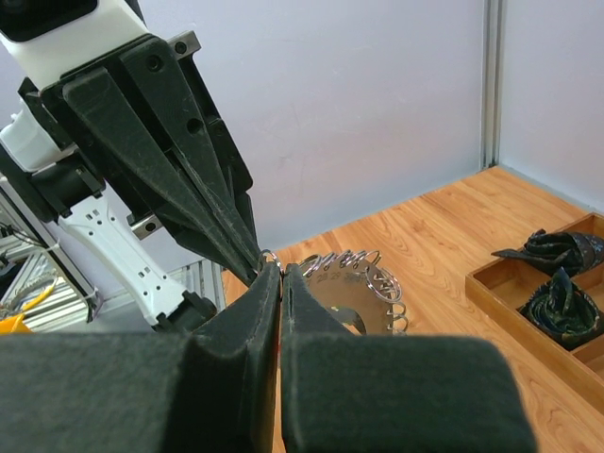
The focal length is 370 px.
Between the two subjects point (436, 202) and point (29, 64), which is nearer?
point (29, 64)

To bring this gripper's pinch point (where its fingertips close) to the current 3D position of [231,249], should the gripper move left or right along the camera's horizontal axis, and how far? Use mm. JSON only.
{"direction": "left", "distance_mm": 25}

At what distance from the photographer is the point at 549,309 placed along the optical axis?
1.571 feet

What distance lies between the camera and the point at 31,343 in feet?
0.108

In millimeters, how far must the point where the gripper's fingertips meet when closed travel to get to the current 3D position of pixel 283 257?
671

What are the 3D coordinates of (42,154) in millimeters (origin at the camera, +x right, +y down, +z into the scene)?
(-300, -82, 425)

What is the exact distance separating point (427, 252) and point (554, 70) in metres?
0.417

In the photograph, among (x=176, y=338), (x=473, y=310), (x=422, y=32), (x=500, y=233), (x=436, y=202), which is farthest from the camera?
(x=436, y=202)

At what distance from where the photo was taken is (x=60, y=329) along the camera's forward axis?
2.609 ft

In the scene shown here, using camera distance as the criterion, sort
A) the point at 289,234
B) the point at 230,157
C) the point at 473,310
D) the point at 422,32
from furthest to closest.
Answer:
the point at 289,234
the point at 422,32
the point at 473,310
the point at 230,157

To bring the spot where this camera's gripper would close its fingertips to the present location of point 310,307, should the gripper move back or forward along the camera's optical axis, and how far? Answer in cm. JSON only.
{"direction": "back", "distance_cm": 5.2}

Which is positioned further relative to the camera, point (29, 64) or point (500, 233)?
point (500, 233)

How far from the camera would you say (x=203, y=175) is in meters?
0.171

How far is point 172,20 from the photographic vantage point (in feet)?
2.044

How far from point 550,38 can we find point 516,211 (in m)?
0.326

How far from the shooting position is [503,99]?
32.79 inches

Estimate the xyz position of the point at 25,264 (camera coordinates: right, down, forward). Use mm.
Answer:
(-827, 122, 1096)

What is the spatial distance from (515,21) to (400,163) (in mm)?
359

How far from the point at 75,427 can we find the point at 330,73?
786 mm

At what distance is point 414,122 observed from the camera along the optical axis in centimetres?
84.4

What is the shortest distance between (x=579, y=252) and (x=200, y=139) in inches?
22.49

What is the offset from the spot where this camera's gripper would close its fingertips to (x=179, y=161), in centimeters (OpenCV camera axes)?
(-5.0, -4.9, 2.3)

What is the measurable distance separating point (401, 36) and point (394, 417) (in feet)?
2.754

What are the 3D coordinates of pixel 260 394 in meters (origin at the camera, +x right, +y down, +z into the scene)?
(-0.006, 0.029, 0.062)

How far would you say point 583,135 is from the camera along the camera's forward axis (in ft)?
2.218

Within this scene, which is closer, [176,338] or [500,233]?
[176,338]

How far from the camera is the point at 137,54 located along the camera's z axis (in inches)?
6.29
